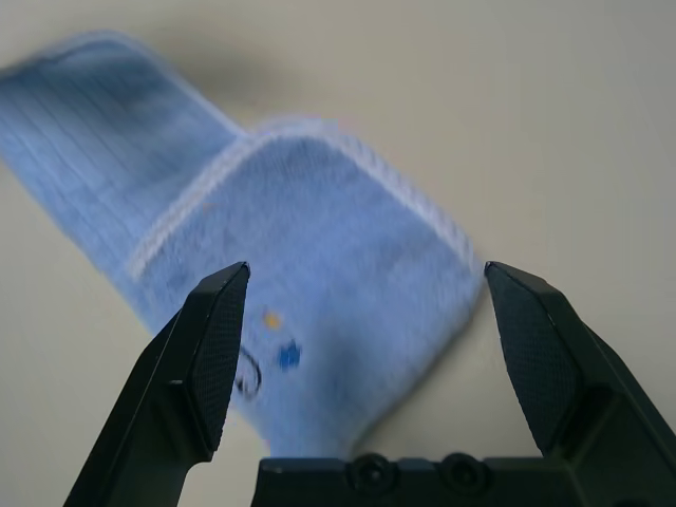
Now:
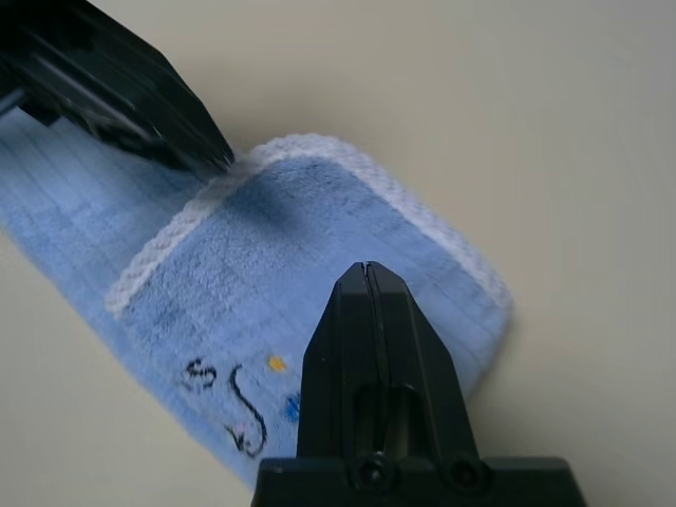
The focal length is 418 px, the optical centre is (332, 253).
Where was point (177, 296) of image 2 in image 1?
[187, 261]
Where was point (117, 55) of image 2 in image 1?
moved
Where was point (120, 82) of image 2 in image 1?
moved
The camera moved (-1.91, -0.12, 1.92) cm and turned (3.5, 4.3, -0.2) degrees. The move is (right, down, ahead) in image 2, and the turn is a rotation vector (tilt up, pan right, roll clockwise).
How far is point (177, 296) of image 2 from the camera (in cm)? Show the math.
In image 1: (187, 261)
Lens distortion: small
With the camera's turn undone = (187, 261) rotated by (-3.5, -4.3, 0.2) degrees = (150, 287)
Disparity in x = 150 - 177 = -27 px
Pixels from centre = 150 - 332 = -182 px
Depth = (focal length * move right - pixels from centre * move ahead) / disparity = (418 * (-1.91) - (-182) * 1.92) / (-27) = (-798.38 - (-349.44)) / (-27) = -448.94 / (-27) = 16.6 cm
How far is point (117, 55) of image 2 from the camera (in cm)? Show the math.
In image 1: it moved, so can't triangulate
Estimated depth ≈ 14.5 cm
